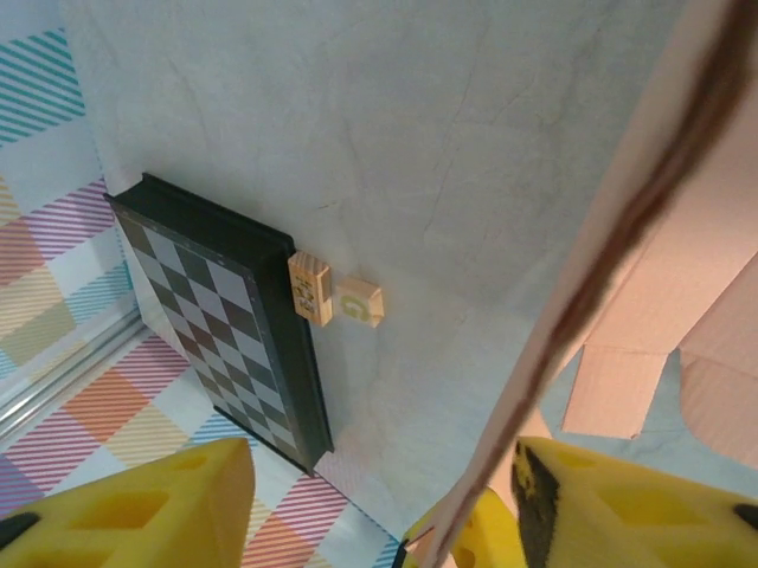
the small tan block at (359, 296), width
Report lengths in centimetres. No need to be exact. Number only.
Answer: 4
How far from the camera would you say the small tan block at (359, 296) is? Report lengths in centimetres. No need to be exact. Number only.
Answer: 32
